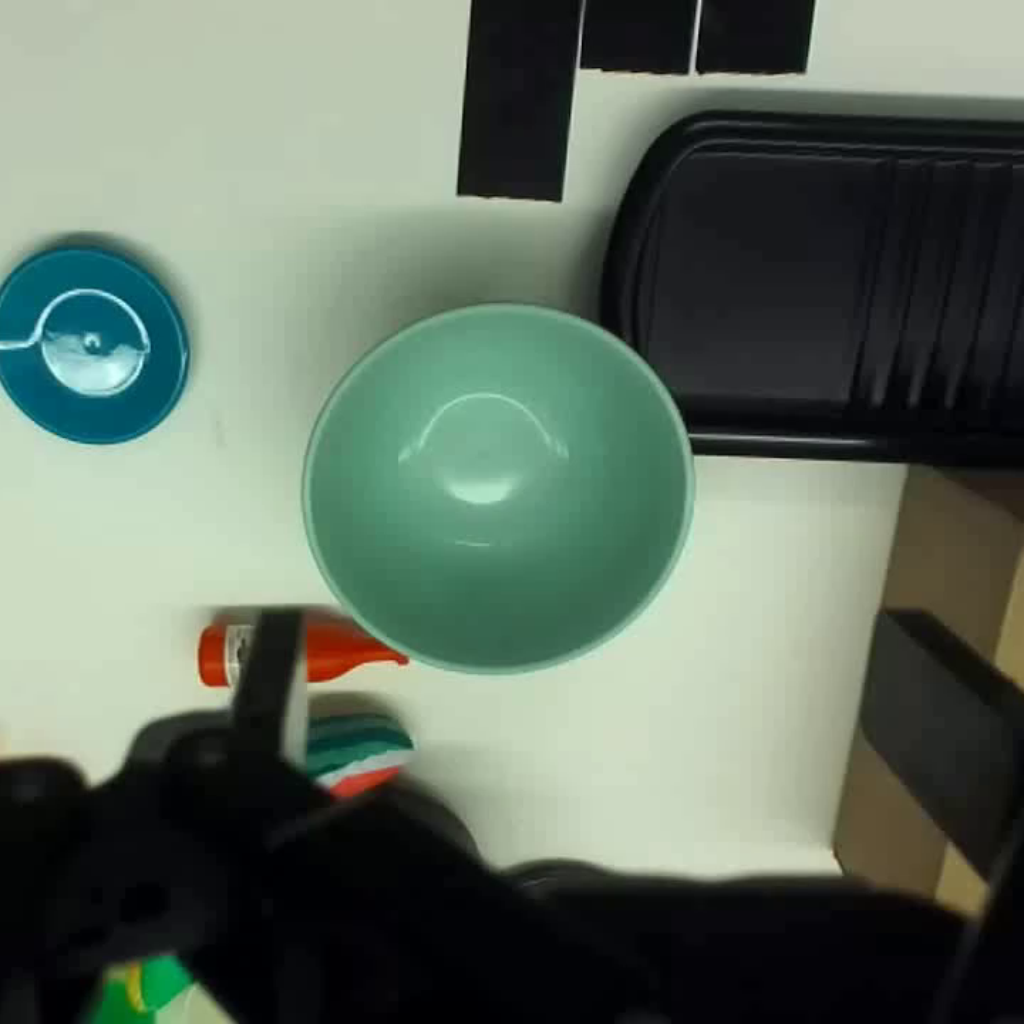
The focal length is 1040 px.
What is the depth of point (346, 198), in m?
0.49
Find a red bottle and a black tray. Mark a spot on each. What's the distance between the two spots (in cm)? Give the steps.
Red bottle: pixel (332, 650), depth ≈ 54.2 cm
Black tray: pixel (889, 286), depth ≈ 48.8 cm
Offset across the image ≈ 31.7 cm
Depth offset = 54.2 − 48.8 = 5.4 cm
Distance = √(offset across the image² + depth offset²) = √(31.7² + 5.4²) = 32.2 cm
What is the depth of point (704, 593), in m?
0.55
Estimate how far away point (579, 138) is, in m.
0.48
